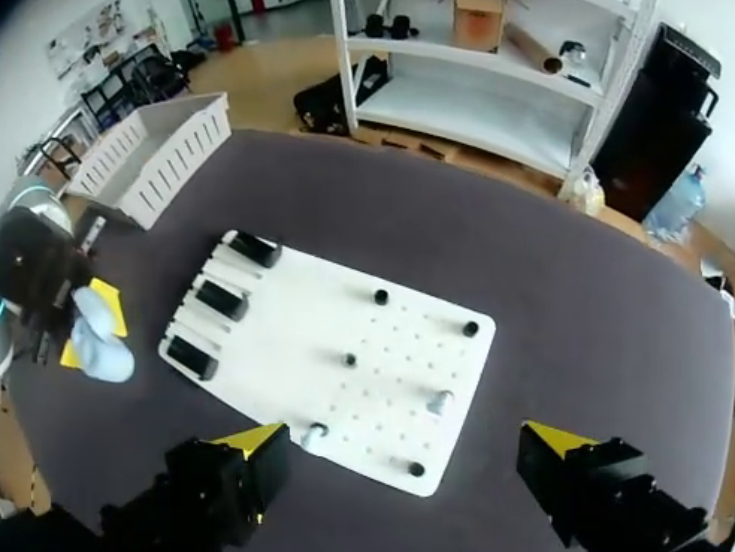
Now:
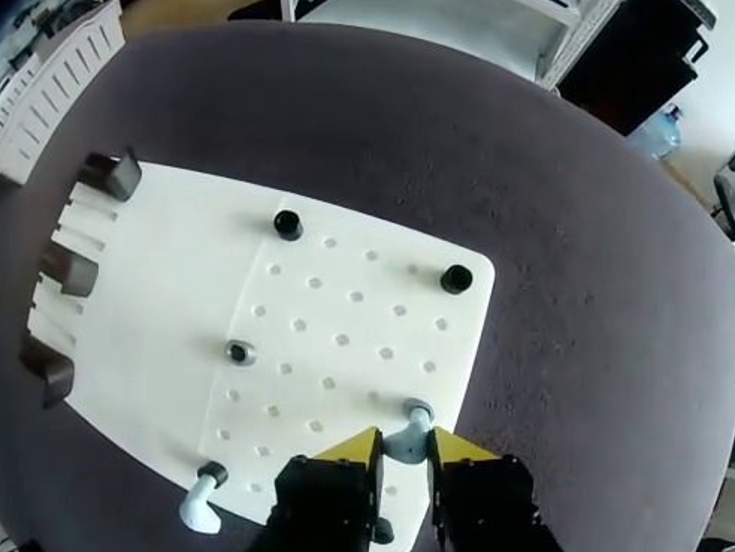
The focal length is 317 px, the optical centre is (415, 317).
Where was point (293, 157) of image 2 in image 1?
[380, 256]
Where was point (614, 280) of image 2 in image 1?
[583, 330]
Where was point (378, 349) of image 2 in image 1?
[427, 364]
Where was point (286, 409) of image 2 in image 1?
[373, 393]
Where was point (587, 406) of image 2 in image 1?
[560, 411]
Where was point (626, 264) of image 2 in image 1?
[595, 319]
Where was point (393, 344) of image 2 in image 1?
[435, 362]
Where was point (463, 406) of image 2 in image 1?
[474, 399]
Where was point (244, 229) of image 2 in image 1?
[354, 296]
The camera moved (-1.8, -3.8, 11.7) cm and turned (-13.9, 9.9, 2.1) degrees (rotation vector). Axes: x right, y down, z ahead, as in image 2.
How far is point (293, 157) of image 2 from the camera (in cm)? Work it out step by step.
Match in image 1: (380, 256)
Lens distortion: too large to triangulate
Depth by eye: about 15.0 cm
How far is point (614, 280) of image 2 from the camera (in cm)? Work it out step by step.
Match in image 1: (583, 330)
Lens distortion: too large to triangulate
Depth by eye: about 17.7 cm
